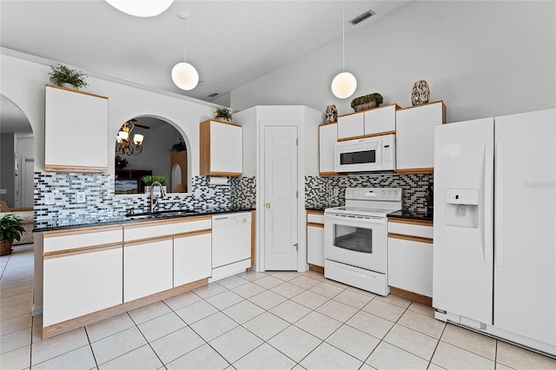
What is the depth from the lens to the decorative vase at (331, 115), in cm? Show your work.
Edge pixels: (331, 104), (331, 123)
Actual span parallel to the image plane ~ 27.2 cm
Span in the image = 123 - 104 = 19 px
Focal length ~ 260 px
Distance from the camera = focal length * actual span / span in the image = 260 * 27.2 / 19 = 372.2 cm
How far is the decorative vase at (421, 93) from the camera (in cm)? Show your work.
Edge pixels: (420, 79), (420, 105)
Actual span parallel to the image plane ~ 27.9 cm
Span in the image = 105 - 79 = 26 px
Distance from the camera = focal length * actual span / span in the image = 260 * 27.9 / 26 = 279.0 cm
